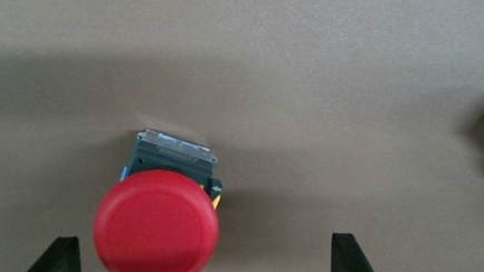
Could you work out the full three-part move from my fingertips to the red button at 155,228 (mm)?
13 left; 21 up; 32 back
